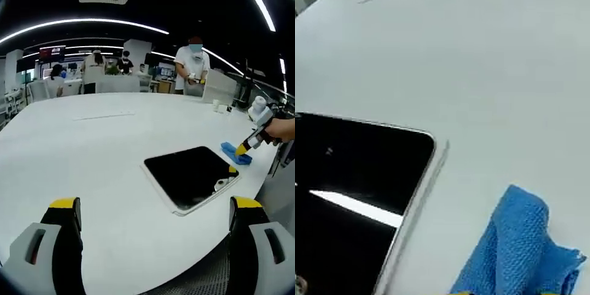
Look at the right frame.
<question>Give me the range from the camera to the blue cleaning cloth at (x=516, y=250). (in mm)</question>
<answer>101 millimeters</answer>
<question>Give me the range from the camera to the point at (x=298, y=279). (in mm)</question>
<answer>155 millimeters</answer>
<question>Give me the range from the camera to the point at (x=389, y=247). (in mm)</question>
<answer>151 millimeters</answer>
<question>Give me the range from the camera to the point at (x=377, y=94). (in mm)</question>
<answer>258 millimeters</answer>
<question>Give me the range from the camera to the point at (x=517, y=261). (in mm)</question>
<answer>98 millimeters</answer>
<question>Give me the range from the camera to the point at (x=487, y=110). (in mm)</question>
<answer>203 millimeters</answer>
